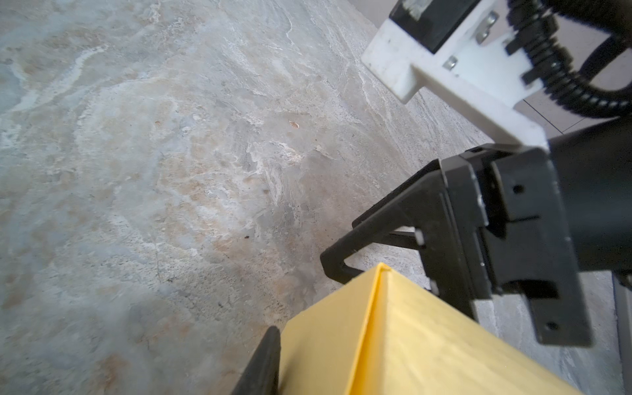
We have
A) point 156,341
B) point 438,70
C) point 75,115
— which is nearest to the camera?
point 438,70

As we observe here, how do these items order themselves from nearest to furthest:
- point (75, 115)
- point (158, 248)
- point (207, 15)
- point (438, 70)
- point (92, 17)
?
point (438, 70) → point (158, 248) → point (75, 115) → point (92, 17) → point (207, 15)

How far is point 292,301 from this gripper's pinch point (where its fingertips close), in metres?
0.06

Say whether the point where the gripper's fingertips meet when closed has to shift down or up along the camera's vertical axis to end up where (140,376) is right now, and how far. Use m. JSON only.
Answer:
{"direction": "down", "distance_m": 0.029}

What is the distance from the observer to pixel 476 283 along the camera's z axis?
3.25 inches

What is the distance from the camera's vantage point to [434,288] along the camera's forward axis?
0.09 meters

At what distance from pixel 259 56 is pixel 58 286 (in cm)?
27.2

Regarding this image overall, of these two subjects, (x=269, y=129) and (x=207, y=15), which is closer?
(x=269, y=129)

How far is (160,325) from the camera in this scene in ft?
0.41

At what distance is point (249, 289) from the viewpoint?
14.9cm

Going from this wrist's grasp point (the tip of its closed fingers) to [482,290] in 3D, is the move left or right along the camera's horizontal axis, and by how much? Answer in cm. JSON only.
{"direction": "right", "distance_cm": 6.7}

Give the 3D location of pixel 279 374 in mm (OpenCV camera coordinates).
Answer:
(-9, 56, 80)

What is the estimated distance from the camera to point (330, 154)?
0.23 m

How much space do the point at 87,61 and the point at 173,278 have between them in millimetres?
194

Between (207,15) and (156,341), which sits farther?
(207,15)

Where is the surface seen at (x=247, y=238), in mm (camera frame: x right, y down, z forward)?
(-43, 20, 164)

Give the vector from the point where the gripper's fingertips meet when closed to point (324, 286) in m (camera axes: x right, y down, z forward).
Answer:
(0.015, 0.003, 0.072)

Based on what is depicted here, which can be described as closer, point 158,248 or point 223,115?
point 158,248

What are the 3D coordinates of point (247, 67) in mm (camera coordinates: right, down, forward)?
(-66, -152, 251)

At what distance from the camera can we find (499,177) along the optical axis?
0.240ft

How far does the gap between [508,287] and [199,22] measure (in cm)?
35.7

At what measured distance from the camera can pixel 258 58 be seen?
266 mm

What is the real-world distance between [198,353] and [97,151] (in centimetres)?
14.8

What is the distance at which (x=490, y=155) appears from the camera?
0.09 meters

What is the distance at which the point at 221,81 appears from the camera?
0.747 ft

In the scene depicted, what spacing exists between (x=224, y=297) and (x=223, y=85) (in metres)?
0.20

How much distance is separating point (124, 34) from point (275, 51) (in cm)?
15.6
